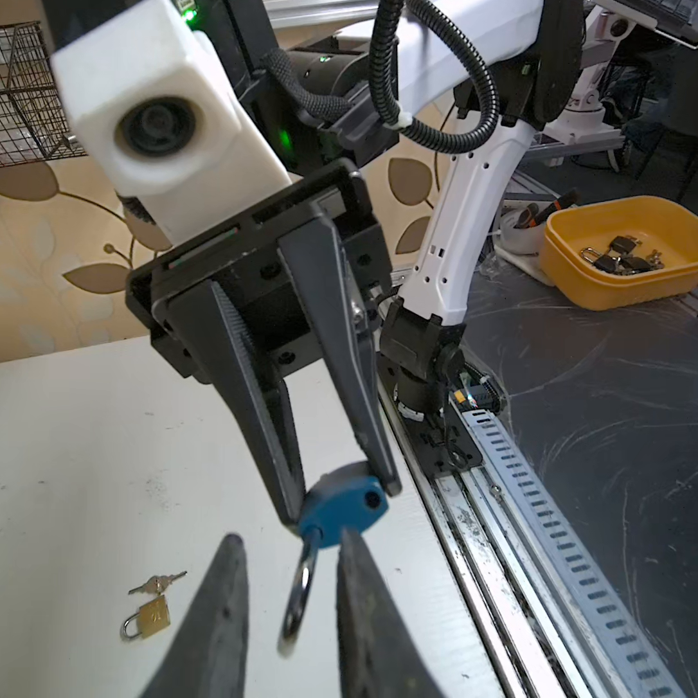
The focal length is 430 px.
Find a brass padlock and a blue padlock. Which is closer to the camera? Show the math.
Brass padlock: pixel (152, 616), depth ≈ 39.9 cm
Blue padlock: pixel (344, 501), depth ≈ 11.3 cm
Comparison: 11.3 < 39.9
Closer: blue padlock
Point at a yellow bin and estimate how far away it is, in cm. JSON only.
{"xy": [653, 220], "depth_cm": 73.1}
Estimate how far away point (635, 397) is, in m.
0.542
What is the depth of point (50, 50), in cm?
9.5
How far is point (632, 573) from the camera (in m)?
0.395
